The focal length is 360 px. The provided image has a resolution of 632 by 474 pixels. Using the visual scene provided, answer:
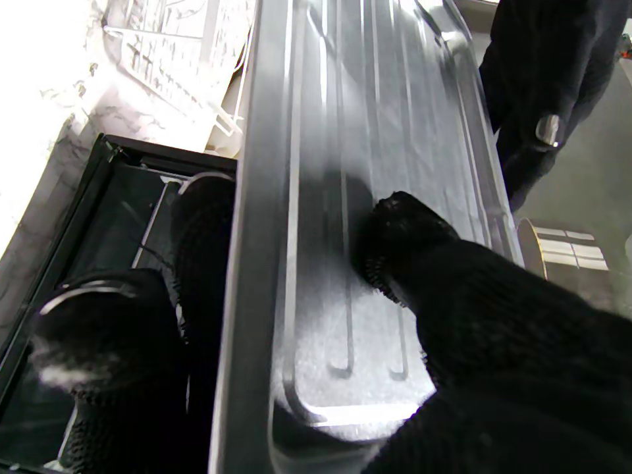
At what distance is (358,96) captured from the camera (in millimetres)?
145

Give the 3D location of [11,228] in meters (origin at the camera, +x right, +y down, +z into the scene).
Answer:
(-0.221, -0.006, 0.262)

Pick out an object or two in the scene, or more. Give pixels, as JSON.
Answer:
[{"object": "dropped oven door", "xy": [72, 276]}]

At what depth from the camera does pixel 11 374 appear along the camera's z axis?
0.246m

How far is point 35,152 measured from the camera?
0.271 meters

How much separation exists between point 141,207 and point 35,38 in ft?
0.577

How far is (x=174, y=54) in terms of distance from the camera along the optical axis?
0.448m

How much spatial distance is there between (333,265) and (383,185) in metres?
0.046

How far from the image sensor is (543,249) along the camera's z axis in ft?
2.504

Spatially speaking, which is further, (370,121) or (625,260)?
(625,260)

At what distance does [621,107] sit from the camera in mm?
1020

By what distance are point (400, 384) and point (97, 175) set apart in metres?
0.292

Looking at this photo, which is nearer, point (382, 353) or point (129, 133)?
point (382, 353)

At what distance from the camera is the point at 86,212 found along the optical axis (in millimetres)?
290

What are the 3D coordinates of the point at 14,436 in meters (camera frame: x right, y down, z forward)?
(-0.207, 0.137, 0.243)

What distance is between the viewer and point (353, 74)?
0.483ft

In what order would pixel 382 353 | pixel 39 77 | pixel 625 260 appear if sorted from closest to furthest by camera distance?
1. pixel 382 353
2. pixel 39 77
3. pixel 625 260

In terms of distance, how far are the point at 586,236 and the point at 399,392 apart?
34.64 inches
